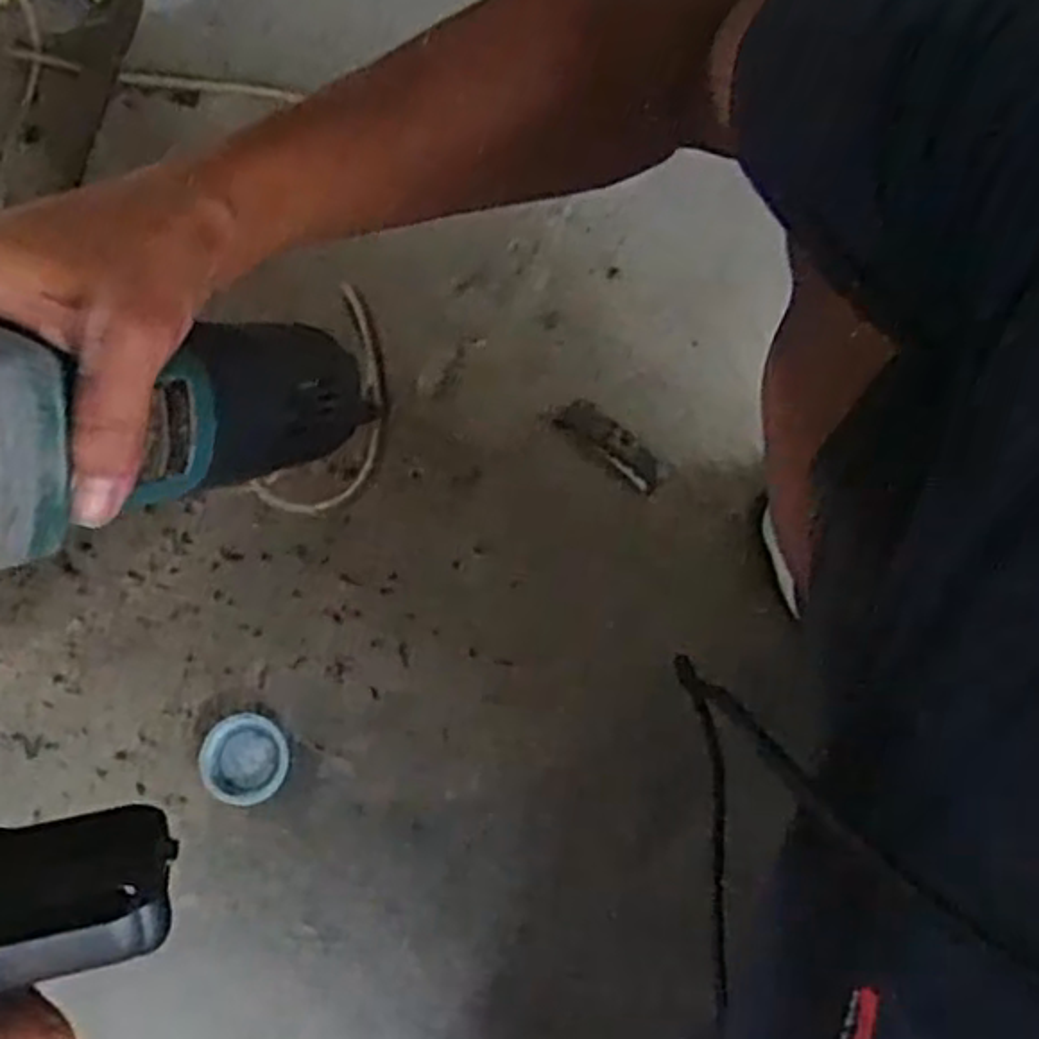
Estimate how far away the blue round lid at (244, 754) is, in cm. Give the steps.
Edges: (244, 712), (244, 807)
Real size ≈ 6.9 cm
Size in the image = 807 - 712 = 95 px
Focal length ≈ 1080 px
Depth = focal length · real size / size in the image = 1080 · 6.9 / 95 = 78.4 cm
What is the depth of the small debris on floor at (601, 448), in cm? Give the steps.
Edges: (559, 408), (659, 484)
Real size ≈ 9.4 cm
Size in the image = √((659 - 559)² + (484 - 408)²) = 126 px
Depth = focal length · real size / size in the image = 1080 · 9.4 / 126 = 80.6 cm
